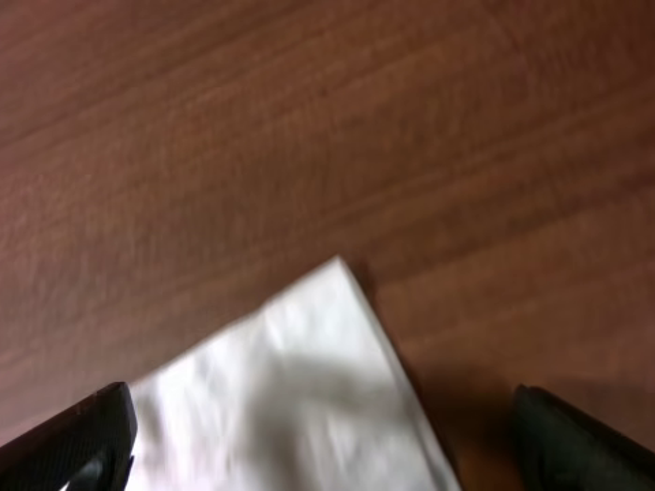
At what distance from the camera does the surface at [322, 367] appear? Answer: 11.9 centimeters
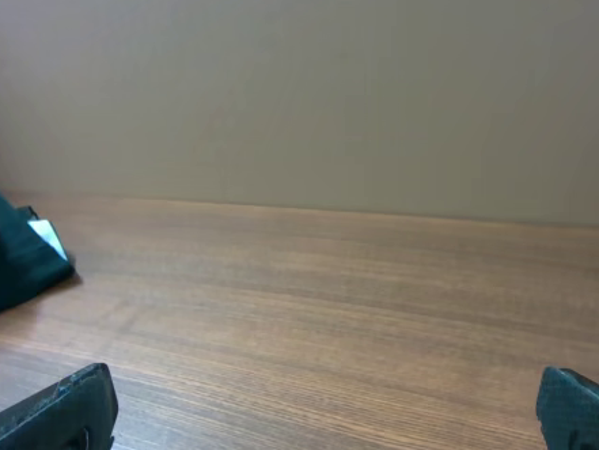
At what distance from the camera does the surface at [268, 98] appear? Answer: 63.8 centimeters
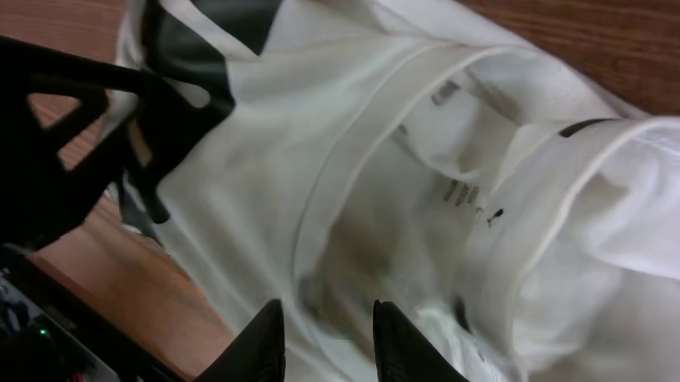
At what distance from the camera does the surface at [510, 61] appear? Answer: 9.4 centimeters
